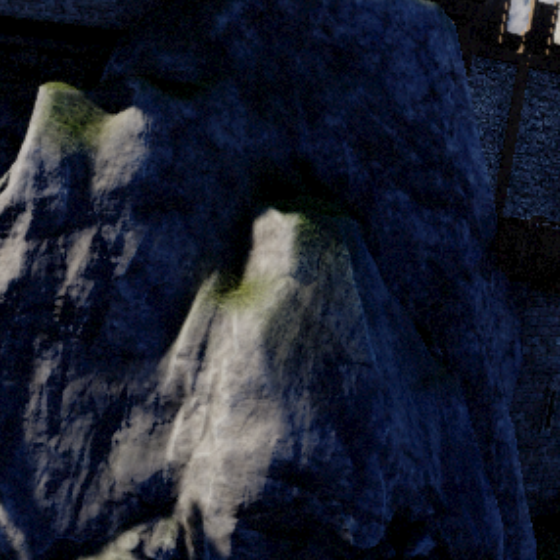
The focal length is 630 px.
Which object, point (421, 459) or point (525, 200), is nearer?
point (421, 459)

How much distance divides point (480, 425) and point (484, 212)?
149 inches

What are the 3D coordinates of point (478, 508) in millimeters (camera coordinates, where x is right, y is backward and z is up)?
(2527, -8584, -2992)

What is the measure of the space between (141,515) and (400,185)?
625cm

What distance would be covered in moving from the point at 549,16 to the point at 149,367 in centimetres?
2000

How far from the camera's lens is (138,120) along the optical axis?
847cm

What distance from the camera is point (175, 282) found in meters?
7.94

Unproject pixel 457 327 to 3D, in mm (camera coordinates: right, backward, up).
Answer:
(2655, -10148, -755)

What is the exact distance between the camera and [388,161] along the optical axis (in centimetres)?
1020

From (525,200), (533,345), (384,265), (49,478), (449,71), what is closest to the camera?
(49,478)

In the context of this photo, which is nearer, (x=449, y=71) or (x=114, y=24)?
(x=114, y=24)

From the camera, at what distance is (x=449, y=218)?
10.6m

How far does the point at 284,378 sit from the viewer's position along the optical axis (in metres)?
7.28

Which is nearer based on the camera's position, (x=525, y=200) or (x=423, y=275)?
(x=423, y=275)

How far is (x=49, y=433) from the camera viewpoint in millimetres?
7184

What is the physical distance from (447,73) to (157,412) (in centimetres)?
779

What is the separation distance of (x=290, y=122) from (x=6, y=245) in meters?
4.49

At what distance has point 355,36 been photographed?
420 inches

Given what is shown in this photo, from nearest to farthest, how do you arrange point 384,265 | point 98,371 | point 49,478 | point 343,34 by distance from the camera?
point 49,478
point 98,371
point 384,265
point 343,34

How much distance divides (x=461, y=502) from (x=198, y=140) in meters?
5.84

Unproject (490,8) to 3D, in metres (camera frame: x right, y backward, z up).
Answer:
(6.36, -20.75, 8.41)

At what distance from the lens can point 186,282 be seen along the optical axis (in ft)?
26.1

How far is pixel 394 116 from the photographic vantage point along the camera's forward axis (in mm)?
10463
